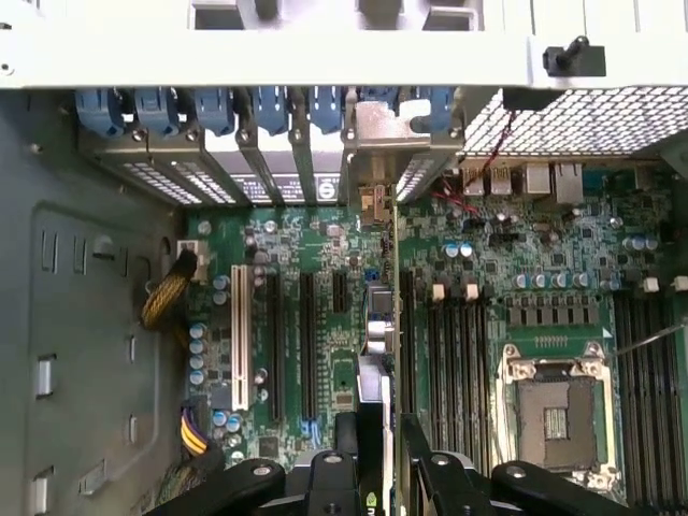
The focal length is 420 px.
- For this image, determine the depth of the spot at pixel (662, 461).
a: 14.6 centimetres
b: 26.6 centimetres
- b: 26.6 centimetres
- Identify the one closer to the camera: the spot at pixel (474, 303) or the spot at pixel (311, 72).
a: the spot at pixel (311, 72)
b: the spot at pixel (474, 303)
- a: the spot at pixel (311, 72)
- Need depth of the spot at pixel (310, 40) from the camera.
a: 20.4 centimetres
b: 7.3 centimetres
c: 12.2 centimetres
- c: 12.2 centimetres
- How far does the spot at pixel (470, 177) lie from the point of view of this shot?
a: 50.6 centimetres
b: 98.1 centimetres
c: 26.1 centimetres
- c: 26.1 centimetres
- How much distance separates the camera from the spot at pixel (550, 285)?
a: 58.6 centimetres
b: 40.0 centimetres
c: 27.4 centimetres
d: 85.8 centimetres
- c: 27.4 centimetres
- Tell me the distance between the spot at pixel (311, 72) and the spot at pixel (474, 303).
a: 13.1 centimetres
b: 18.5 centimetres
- b: 18.5 centimetres
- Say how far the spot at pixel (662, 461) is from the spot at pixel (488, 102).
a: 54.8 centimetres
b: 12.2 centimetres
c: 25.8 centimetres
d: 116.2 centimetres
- c: 25.8 centimetres
